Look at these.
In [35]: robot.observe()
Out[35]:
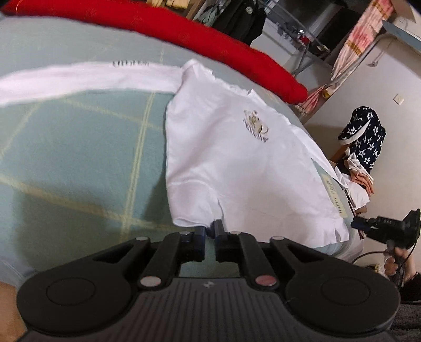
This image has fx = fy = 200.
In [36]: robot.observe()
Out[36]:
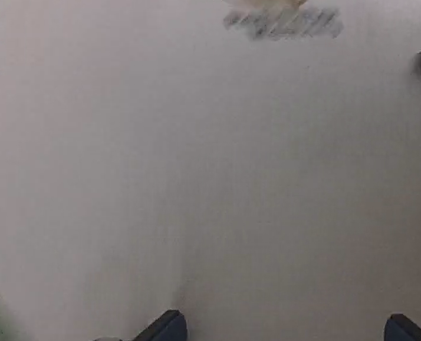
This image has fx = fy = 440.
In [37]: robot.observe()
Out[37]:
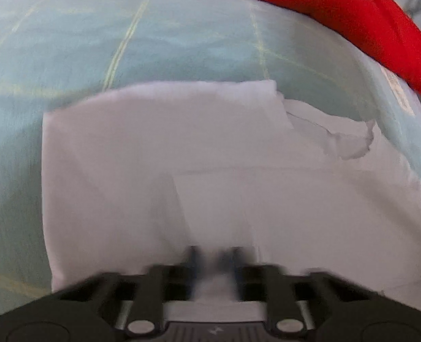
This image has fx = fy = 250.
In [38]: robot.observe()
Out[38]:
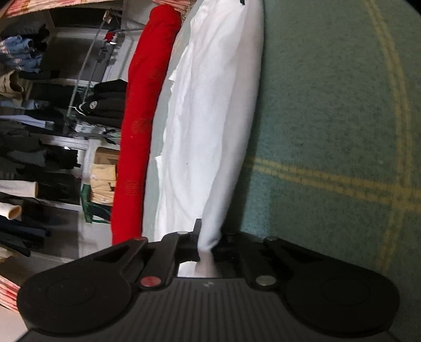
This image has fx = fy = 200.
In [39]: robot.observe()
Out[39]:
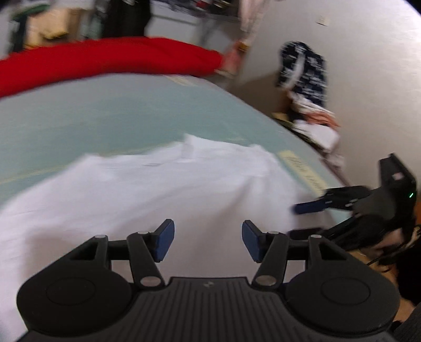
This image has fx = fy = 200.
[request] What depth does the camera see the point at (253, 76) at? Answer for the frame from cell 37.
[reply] Estimated at 0.264m.
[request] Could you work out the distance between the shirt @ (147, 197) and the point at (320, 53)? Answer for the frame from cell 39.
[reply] Just about 1.665m.
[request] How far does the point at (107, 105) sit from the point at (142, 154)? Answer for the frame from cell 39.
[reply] Roughly 0.213m.
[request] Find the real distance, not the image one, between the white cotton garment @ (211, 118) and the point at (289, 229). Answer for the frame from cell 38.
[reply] Roughly 0.107m in a straight line.
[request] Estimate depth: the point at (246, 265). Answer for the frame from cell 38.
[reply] Close to 0.072m.
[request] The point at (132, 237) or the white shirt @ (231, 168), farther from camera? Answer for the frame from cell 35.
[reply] The farther one is the white shirt @ (231, 168).
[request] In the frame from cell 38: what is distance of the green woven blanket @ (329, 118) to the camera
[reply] Estimated at 0.070m.
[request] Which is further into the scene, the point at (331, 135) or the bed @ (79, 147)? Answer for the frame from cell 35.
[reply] The point at (331, 135), by depth.
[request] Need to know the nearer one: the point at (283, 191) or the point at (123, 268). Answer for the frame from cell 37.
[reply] Going with the point at (123, 268).
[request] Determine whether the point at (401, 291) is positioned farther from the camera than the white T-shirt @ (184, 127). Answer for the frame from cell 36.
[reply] no
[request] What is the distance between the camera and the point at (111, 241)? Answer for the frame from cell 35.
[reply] Approximately 0.143m.
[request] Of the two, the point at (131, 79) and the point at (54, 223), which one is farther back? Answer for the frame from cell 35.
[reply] The point at (131, 79) is the farther one.
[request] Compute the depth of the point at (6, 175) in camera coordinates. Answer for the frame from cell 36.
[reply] 0.180m from the camera.
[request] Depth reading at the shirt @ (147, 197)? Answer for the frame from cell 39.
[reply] About 0.215m from the camera.
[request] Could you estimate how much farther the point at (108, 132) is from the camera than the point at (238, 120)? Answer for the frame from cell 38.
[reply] 1.603m behind.
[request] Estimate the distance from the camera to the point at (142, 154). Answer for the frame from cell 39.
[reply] Maybe 0.281m.
